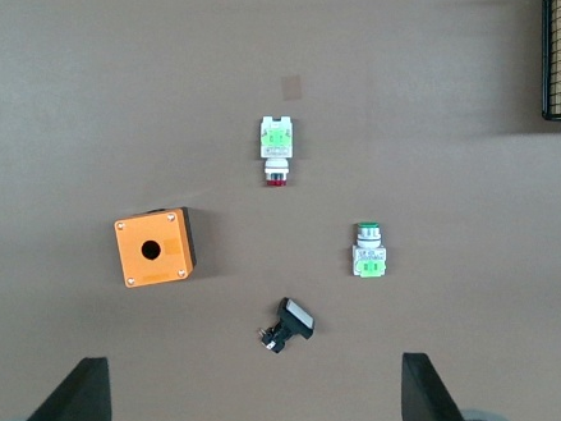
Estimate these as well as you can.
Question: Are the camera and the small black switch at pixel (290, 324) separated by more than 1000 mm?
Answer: No.

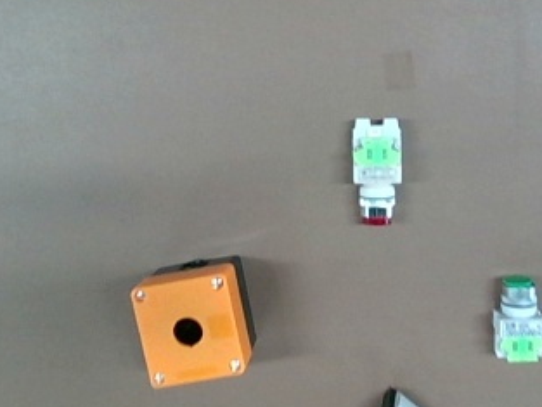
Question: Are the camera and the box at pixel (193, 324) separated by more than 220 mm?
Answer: Yes.

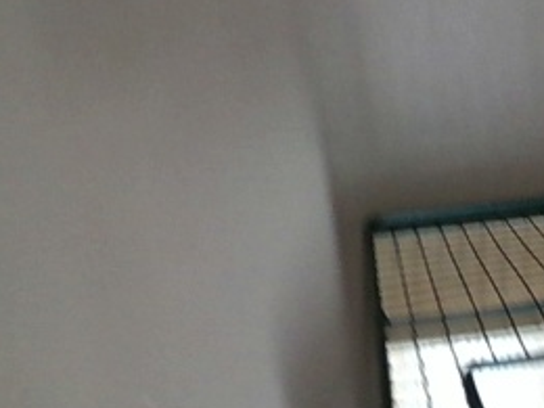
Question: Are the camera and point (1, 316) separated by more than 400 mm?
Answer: Yes.

